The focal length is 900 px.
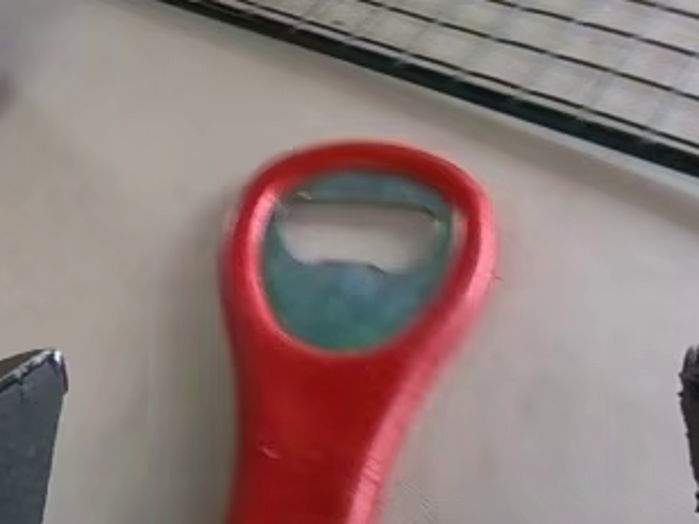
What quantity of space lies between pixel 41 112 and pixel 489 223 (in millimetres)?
103

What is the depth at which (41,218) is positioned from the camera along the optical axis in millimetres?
175

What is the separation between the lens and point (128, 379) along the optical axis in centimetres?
14.7

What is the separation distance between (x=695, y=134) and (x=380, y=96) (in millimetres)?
61

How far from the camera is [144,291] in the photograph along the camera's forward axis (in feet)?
0.521

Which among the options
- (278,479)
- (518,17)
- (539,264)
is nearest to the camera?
(278,479)

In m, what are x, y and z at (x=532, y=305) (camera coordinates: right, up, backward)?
(0.030, -0.007, -0.151)

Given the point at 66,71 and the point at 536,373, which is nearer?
the point at 536,373

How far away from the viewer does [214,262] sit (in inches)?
6.41

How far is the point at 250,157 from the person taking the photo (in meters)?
0.178

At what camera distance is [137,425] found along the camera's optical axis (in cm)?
14.1

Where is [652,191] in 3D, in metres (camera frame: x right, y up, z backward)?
(0.054, 0.012, -0.166)

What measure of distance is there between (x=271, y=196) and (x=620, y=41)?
8.1cm

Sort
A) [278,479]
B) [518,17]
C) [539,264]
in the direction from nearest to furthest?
[278,479] < [539,264] < [518,17]

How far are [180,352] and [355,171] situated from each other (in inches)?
1.88

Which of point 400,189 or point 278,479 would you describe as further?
point 400,189

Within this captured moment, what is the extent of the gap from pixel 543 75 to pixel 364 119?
3.8 centimetres

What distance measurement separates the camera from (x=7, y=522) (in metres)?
0.074

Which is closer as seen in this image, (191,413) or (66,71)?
(191,413)

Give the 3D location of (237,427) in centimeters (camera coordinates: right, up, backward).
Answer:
(-1.8, -2.6, -13.9)

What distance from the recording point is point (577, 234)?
160 millimetres

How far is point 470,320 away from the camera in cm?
14.9

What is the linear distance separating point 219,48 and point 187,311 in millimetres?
73
